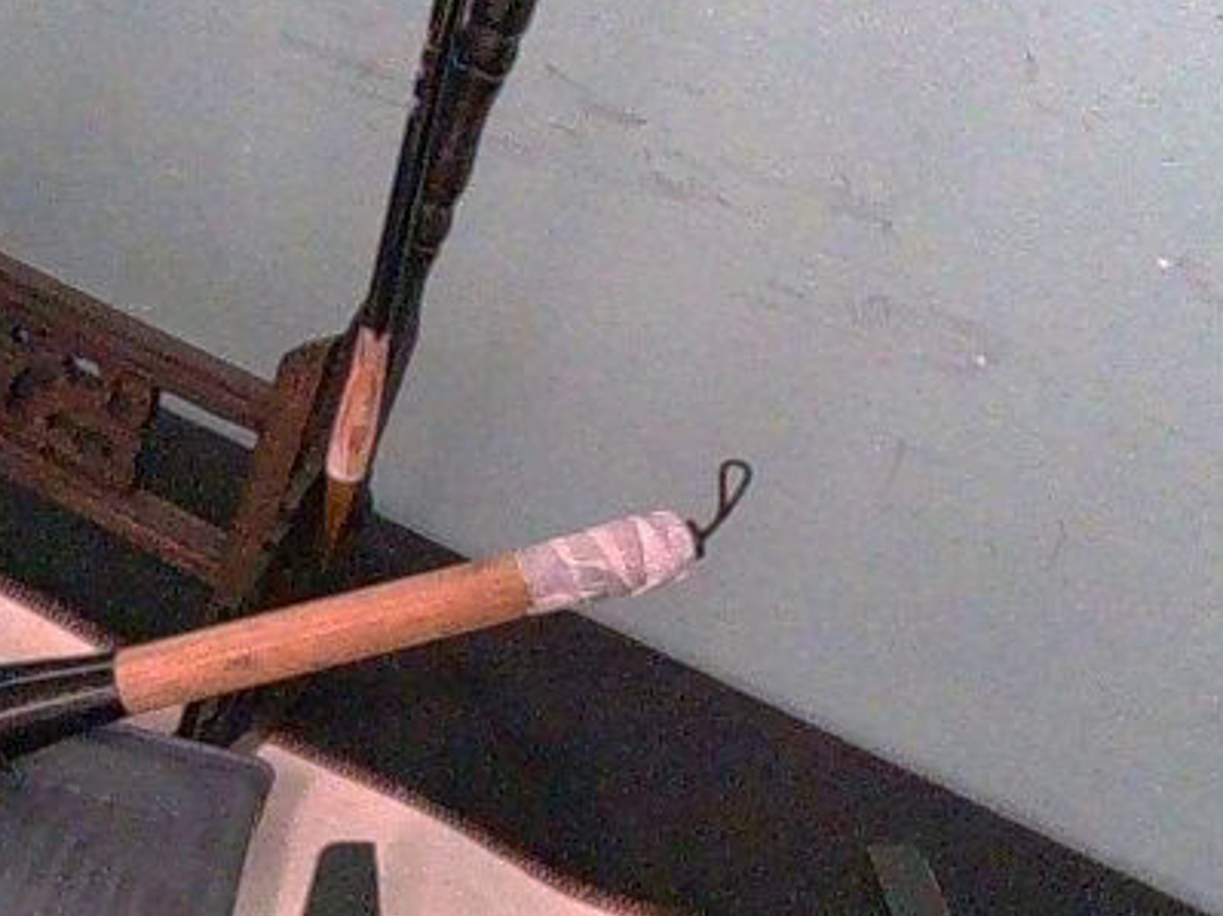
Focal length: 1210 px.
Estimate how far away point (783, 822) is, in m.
0.405
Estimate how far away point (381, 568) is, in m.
0.458
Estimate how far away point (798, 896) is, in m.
0.376
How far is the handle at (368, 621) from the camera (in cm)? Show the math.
Physical size ≈ 11.5 cm
Endpoints: (118, 684), (695, 539)
Size in pixels = √((695 - 118)² + (684 - 539)²) = 595 px
Distance from the camera = focal length × physical size / size in pixels = 1210 × 11.5 / 595 = 23.4 cm
